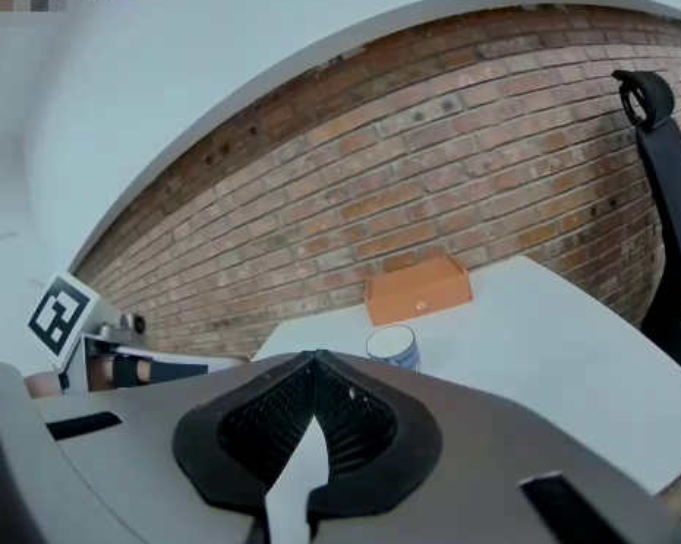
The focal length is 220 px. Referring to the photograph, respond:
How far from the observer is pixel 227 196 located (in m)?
0.643

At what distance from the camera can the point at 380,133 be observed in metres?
0.512

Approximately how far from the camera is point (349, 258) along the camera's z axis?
0.646 meters

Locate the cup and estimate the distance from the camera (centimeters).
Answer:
[394,345], 32.8 centimeters

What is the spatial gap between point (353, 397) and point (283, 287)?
66.8 centimetres

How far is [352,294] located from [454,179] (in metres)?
0.435

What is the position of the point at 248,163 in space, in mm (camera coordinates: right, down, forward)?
(-281, -335, 593)

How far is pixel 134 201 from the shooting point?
72.9 cm

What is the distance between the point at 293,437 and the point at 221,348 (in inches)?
38.93

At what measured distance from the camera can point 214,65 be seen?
1.211 ft

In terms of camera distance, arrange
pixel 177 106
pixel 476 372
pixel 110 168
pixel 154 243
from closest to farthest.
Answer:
pixel 476 372, pixel 177 106, pixel 110 168, pixel 154 243

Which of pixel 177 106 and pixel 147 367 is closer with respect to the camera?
pixel 147 367

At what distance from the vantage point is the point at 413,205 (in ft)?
1.850

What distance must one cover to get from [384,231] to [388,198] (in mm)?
92

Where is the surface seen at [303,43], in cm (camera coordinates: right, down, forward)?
(-6.6, -50.4, 33.6)

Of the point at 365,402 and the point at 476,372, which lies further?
the point at 476,372

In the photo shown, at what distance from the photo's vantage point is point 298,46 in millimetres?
340

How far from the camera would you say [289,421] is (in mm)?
90
